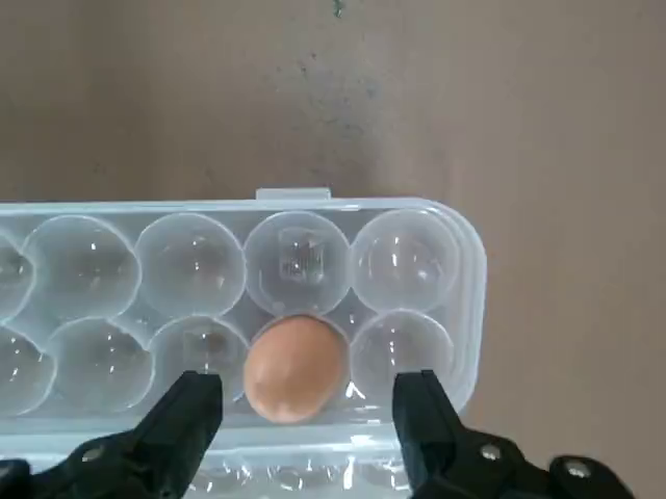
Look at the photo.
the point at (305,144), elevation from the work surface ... 0.0 in
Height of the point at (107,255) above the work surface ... 0.7 in
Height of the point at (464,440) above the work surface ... 4.6 in
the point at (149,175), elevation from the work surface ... 0.0 in
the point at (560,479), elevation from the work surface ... 5.2 in
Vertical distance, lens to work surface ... 7.9 in
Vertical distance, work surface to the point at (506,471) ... 5.1 in
